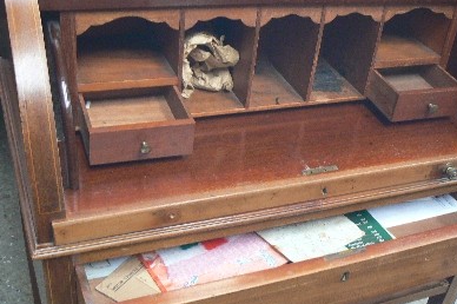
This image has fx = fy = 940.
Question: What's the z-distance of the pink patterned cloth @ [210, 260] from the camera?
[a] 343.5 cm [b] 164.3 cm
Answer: [b] 164.3 cm

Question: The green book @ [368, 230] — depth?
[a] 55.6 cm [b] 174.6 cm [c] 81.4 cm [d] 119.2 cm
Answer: [b] 174.6 cm

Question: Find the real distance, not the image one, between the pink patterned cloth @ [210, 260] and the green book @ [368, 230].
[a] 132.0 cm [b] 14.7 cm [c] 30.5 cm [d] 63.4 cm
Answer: [c] 30.5 cm

